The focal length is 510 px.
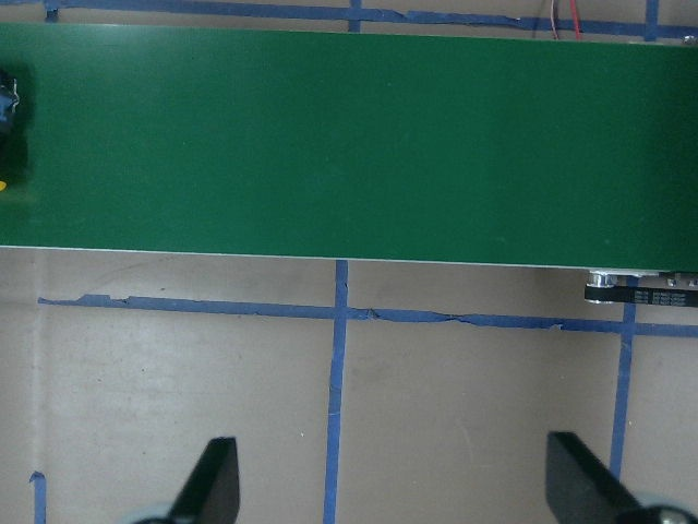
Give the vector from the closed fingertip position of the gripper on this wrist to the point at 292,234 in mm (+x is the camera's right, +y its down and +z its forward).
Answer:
(-51, -77, 183)

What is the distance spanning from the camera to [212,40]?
0.34 m

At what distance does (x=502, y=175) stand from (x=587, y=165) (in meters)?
0.06

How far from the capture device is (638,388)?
423mm

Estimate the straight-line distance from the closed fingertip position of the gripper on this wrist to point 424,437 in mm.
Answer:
285

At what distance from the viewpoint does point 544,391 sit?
0.42m

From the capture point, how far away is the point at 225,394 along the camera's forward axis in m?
0.42

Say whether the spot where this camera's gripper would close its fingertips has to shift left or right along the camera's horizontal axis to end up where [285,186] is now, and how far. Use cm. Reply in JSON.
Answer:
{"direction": "left", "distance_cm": 5.6}

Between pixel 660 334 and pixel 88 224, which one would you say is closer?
pixel 88 224

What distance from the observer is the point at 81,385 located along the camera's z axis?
424 mm

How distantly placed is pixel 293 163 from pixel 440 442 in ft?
0.85

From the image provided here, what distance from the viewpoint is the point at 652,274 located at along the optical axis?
1.133 feet

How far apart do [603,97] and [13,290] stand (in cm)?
47.5

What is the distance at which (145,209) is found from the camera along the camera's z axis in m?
0.34

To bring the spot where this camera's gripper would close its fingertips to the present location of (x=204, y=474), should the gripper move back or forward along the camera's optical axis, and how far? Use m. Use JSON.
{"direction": "back", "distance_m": 0.037}

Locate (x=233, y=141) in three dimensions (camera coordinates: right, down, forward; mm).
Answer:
(-79, -81, 342)

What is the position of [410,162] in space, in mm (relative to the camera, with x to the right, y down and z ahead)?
(40, -67, 342)

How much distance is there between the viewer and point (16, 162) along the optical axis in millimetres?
342

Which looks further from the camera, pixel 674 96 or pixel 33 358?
pixel 33 358

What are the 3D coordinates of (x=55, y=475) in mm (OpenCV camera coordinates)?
(-252, 182, 429)

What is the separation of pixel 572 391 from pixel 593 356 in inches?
1.35

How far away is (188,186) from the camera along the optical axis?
343 millimetres

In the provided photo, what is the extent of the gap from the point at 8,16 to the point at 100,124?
16.3 centimetres

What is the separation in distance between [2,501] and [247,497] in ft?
0.69
